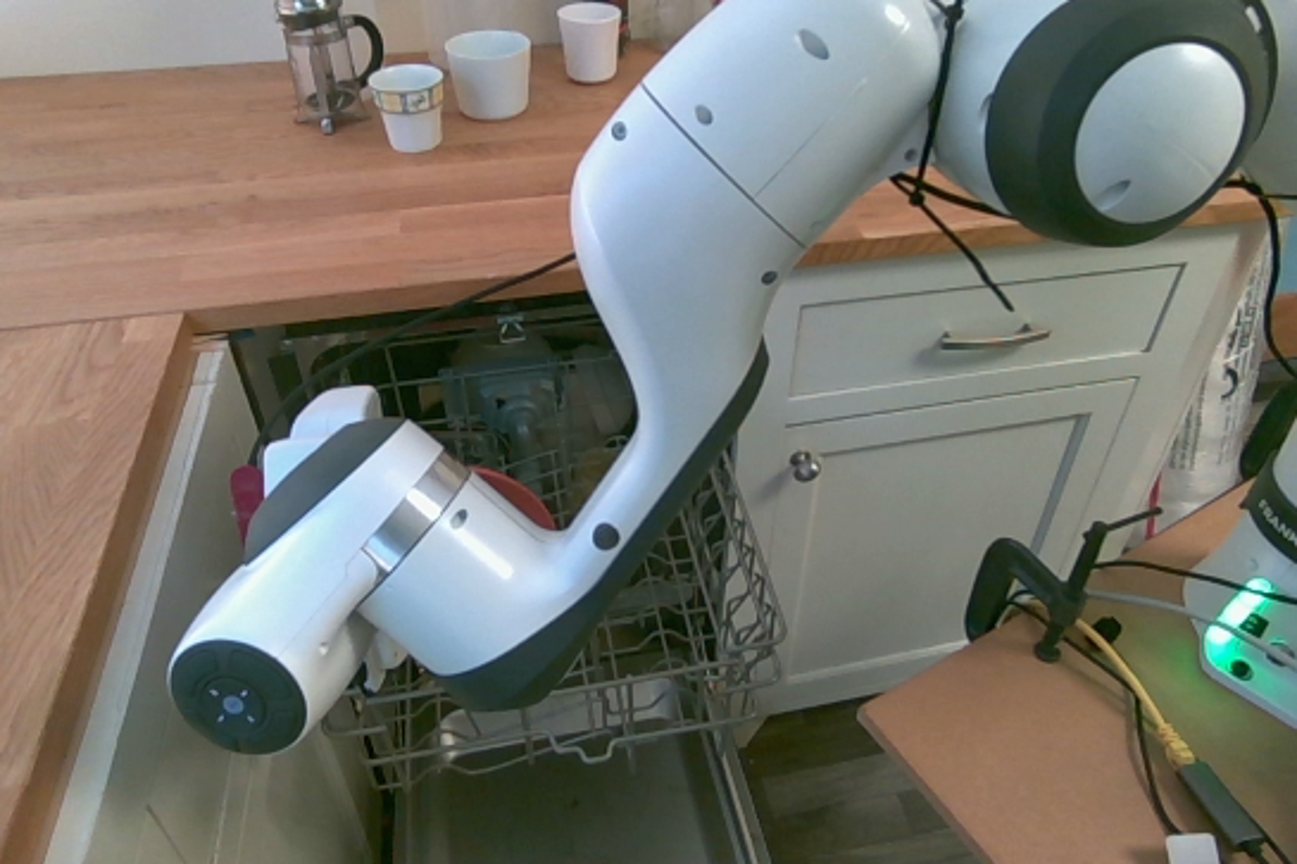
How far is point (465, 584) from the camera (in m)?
0.470
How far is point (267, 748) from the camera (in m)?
0.454
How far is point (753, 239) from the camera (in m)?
0.375
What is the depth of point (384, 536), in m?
0.460
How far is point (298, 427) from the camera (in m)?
0.604
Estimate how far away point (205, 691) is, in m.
0.442
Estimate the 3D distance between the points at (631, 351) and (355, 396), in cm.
30.2
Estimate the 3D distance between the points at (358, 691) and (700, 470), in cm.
32.8
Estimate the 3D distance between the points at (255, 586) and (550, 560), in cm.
14.5
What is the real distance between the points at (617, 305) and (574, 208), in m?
0.047
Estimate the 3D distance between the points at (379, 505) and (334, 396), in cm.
20.5
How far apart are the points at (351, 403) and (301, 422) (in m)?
0.035
